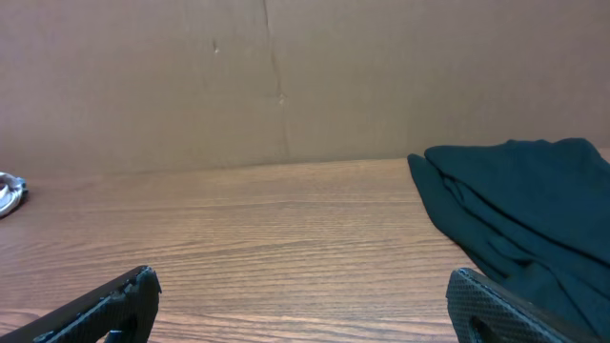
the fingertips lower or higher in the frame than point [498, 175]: Lower.
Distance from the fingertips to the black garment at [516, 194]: 17.1 in.
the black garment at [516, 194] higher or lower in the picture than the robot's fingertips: Higher.
